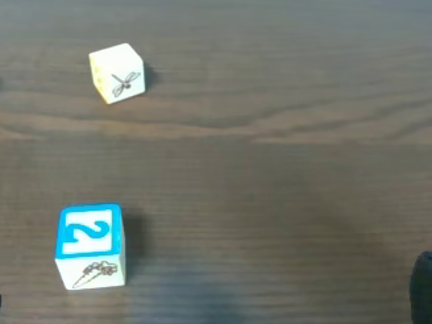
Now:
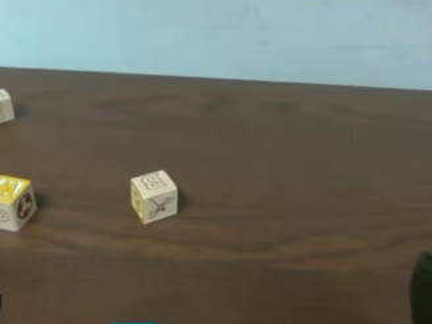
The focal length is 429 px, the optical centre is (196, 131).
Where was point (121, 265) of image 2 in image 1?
[83, 147]
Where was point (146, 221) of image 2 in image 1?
[111, 101]
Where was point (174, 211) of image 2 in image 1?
[141, 89]
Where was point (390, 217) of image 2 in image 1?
[380, 87]
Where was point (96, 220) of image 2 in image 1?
[54, 102]
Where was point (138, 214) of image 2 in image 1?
[101, 93]
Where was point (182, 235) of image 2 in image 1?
[151, 113]
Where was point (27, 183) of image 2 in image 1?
out of view
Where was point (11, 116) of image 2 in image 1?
out of view
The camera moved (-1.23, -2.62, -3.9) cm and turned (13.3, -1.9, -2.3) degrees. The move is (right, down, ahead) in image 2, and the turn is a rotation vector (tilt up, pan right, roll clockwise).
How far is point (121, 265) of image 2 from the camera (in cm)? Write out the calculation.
In image 1: (83, 147)
Lens distortion: small
Without the rotation = (83, 147) rotated by (-13.3, 1.9, 2.3) degrees = (92, 244)
Disparity in x = 92 - 121 = -29 px
Pixels from centre = 92 - 196 = -104 px
Depth = (focal length × move right - pixels from centre × move ahead) / disparity = (429 × (-1.23) - (-104) × (-3.9)) / (-29) = (-527.67 - 405.6) / (-29) = -933.27 / (-29) = 32.2 cm
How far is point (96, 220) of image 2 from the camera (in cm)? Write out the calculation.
In image 1: (54, 102)
Lens distortion: small
Without the rotation = (54, 102) rotated by (-13.3, 1.9, 2.3) degrees = (68, 197)
Disparity in x = 68 - 96 = -28 px
Pixels from centre = 68 - 196 = -128 px
Depth = (focal length × move right - pixels from centre × move ahead) / disparity = (429 × (-1.23) - (-128) × (-3.9)) / (-28) = (-527.67 - 499.2) / (-28) = -1026.87 / (-28) = 36.7 cm
